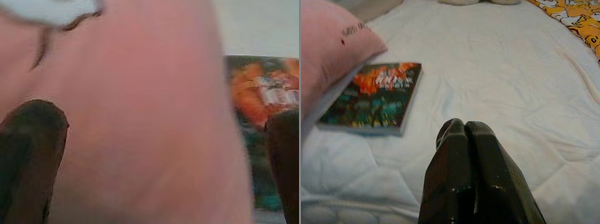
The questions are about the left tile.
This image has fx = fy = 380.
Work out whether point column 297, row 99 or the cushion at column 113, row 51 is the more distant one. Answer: Point column 297, row 99
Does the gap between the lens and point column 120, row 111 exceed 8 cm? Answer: Yes
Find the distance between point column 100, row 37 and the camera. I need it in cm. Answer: 17.7 cm
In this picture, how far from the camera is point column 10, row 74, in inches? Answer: 6.0 in
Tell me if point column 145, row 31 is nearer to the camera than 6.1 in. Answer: No
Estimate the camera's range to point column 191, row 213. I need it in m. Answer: 0.187 m
